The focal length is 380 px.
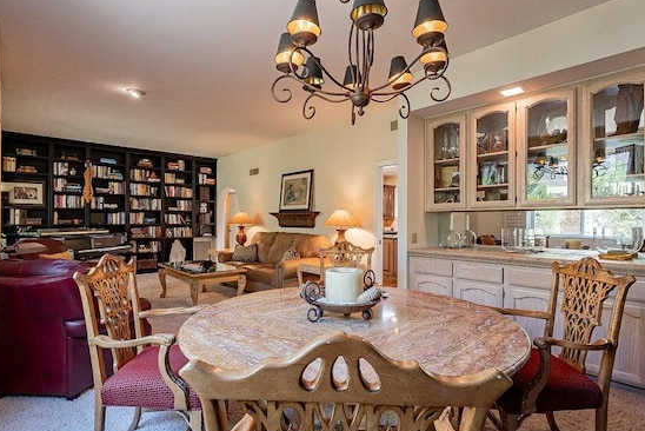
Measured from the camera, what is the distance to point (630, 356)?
239 centimetres

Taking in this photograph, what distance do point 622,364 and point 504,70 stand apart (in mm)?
2216

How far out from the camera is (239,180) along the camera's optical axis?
25.5ft

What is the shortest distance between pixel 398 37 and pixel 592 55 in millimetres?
1306

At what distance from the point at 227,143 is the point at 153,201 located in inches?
89.2

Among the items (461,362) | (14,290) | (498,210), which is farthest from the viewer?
(498,210)

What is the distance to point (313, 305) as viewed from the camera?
1.55 meters

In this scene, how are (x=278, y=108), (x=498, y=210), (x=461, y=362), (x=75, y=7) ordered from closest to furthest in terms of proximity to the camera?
(x=461, y=362), (x=75, y=7), (x=498, y=210), (x=278, y=108)

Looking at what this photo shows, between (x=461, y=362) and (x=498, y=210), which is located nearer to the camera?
(x=461, y=362)

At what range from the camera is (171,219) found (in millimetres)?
8035

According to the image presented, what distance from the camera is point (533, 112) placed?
10.1ft

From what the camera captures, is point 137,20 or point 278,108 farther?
point 278,108

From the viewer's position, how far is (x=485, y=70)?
307 cm

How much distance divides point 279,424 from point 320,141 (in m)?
5.40

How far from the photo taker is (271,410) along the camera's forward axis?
0.65m

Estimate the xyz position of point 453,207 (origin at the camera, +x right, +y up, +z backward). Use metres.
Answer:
(1.23, 0.07, -3.56)

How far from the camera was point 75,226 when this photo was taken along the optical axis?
269 inches

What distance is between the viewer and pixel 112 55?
10.9 ft

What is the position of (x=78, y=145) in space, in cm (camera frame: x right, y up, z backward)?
(-440, 126, -689)

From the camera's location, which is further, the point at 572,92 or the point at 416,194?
the point at 416,194

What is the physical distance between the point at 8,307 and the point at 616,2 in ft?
13.6

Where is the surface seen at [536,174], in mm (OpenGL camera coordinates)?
(1720, 325, -3050)

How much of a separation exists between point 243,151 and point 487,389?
7.46 meters
